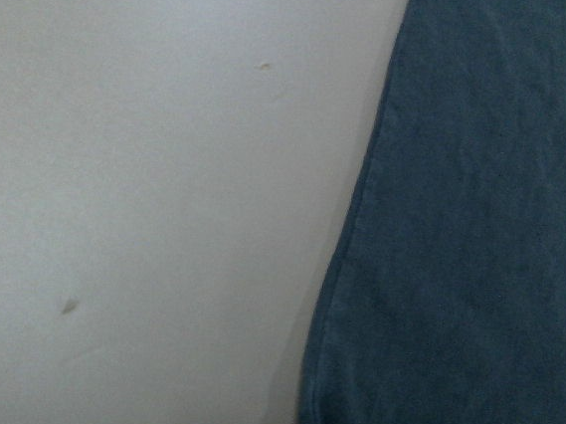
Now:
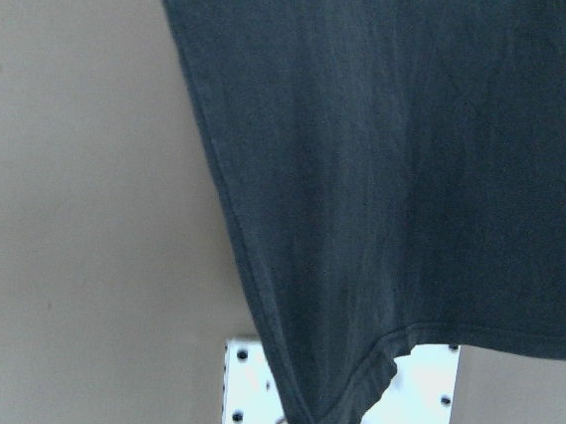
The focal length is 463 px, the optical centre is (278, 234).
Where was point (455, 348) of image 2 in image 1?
out of view
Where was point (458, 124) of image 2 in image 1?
out of view
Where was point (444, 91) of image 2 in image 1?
out of view
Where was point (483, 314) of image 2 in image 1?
out of view
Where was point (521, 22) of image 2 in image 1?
out of view
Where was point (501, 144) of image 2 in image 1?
out of view
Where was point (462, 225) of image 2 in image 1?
out of view
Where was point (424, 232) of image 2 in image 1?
out of view
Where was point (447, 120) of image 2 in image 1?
out of view
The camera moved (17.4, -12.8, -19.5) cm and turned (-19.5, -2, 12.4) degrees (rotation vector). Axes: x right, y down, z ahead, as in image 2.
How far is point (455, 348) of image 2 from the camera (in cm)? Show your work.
Match in image 1: out of view, so can't triangulate
Depth ≈ 44.1 cm
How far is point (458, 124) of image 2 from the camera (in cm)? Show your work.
Match in image 1: out of view, so can't triangulate
Depth ≈ 39.8 cm
